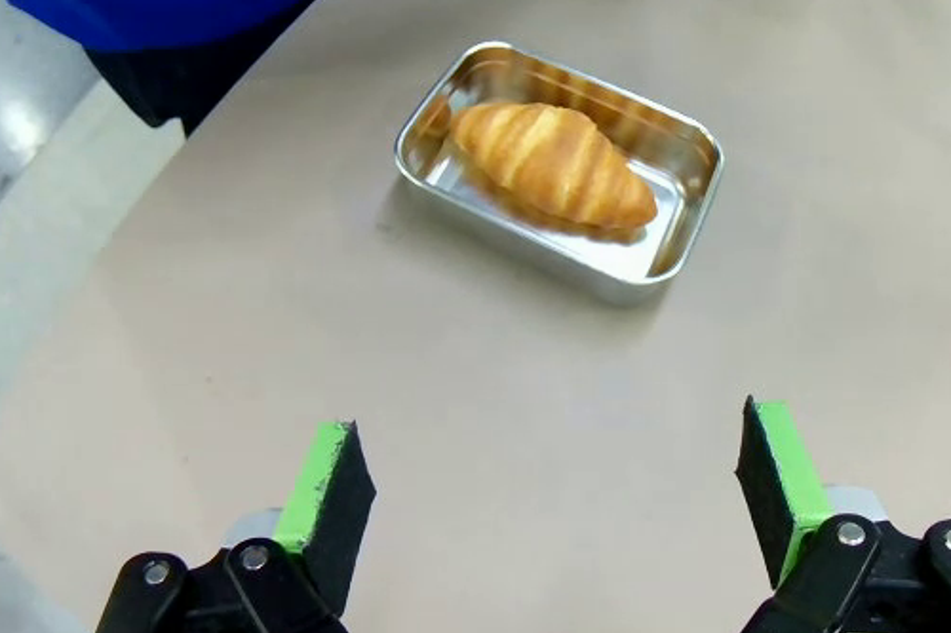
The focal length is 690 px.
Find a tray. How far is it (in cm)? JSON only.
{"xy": [672, 151], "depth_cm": 45.2}
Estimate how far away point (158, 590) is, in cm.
8.2
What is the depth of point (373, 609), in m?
0.322
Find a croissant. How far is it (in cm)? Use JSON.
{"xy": [544, 151], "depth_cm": 42.9}
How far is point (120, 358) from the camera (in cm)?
37.2
